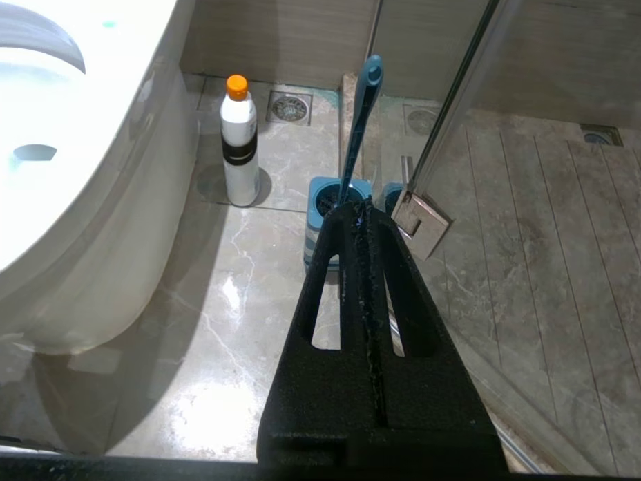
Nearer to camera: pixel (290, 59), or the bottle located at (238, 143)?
The bottle located at (238, 143).
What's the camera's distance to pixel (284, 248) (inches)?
About 34.4 inches.
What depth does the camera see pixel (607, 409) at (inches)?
About 29.2 inches.
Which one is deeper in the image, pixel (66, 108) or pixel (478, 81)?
Pixel (66, 108).
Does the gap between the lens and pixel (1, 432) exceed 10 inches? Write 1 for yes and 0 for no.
1
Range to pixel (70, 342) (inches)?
About 27.5 inches.
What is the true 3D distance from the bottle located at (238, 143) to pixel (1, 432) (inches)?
About 22.9 inches.
